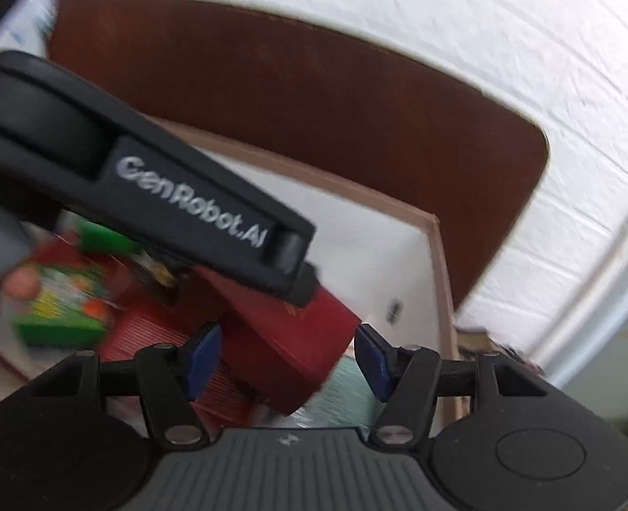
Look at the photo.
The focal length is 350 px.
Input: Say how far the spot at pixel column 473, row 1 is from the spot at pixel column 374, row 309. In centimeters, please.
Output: They're about 29.3 cm apart.
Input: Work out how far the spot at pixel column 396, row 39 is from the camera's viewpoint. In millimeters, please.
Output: The depth is 262 mm.
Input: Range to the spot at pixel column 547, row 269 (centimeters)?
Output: The camera is 38.5 cm from the spot at pixel column 547, row 269.
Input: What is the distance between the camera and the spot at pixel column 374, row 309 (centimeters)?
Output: Maybe 31.4 cm.
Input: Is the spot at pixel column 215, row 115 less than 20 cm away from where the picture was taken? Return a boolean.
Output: False
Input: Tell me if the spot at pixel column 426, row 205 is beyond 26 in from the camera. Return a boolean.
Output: False
